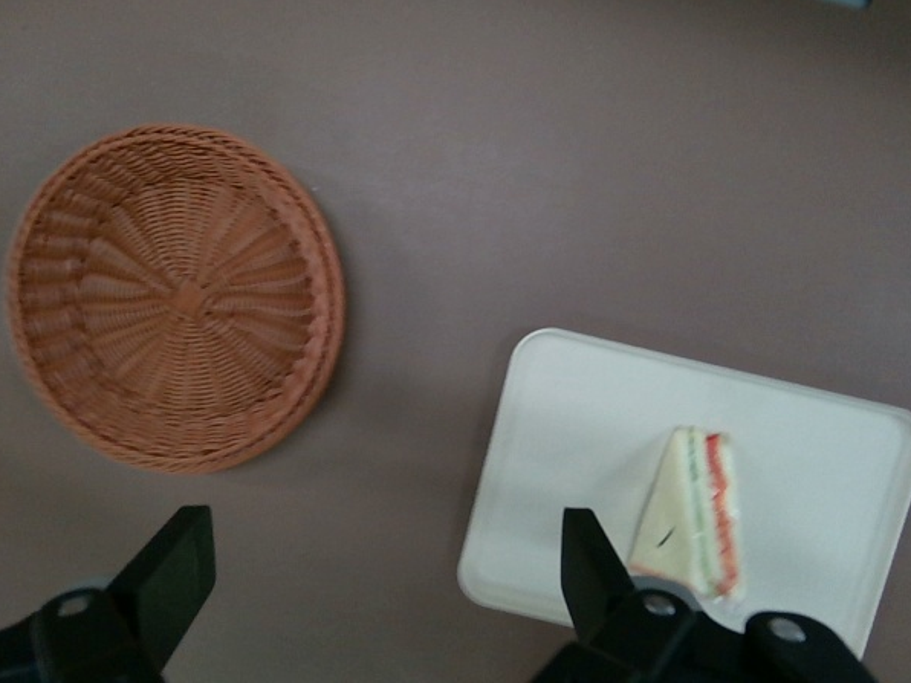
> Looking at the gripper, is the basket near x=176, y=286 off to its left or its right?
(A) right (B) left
B
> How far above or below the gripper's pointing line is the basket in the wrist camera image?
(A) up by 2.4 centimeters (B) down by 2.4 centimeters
A
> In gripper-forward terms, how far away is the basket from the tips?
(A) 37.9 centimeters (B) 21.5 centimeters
A
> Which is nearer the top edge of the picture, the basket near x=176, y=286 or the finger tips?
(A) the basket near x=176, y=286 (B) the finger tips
A
